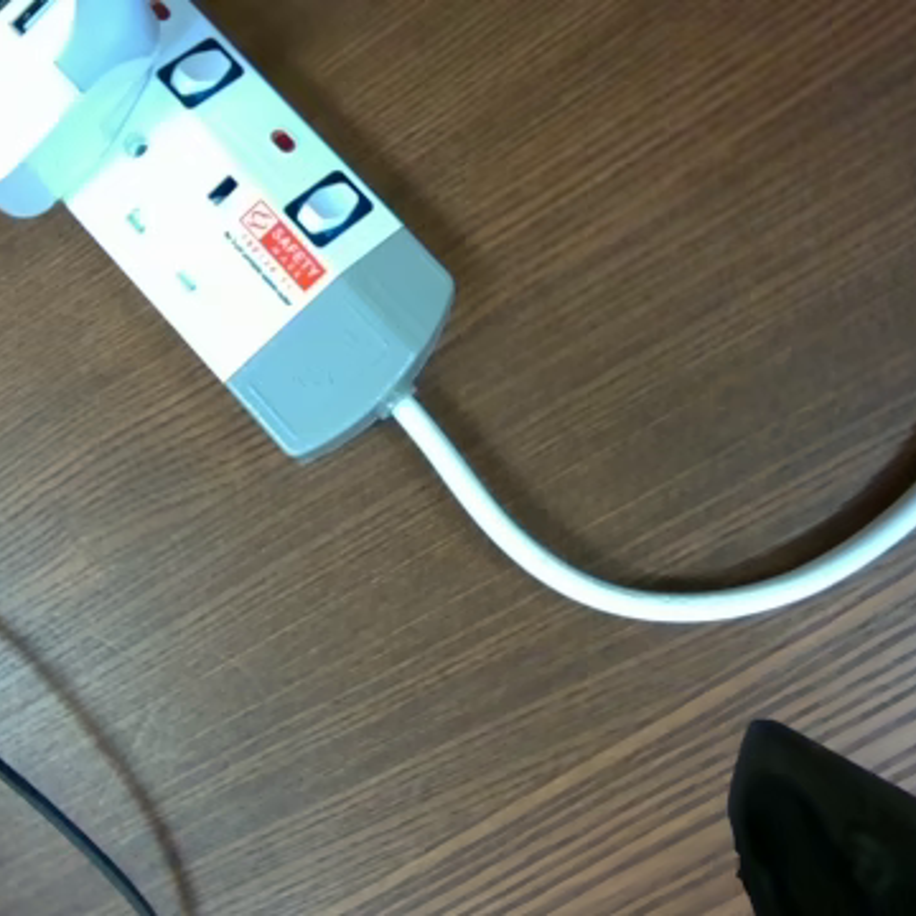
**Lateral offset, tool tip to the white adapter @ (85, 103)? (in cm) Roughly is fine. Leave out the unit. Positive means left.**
6

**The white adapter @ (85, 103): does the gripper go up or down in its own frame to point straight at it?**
up

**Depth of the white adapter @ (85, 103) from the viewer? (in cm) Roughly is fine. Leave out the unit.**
20

